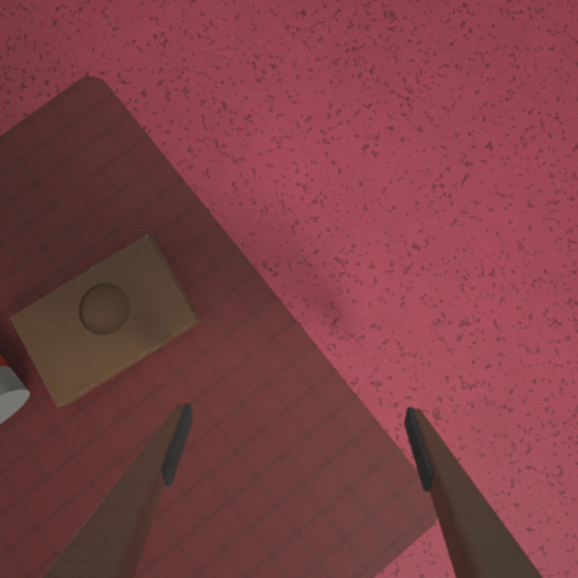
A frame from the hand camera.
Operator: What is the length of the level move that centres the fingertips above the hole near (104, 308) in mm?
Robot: 113
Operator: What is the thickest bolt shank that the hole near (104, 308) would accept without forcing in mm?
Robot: 27
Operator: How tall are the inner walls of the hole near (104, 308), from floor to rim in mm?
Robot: 4
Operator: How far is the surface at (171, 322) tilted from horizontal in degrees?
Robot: 0
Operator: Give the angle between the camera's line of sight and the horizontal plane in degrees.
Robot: 83
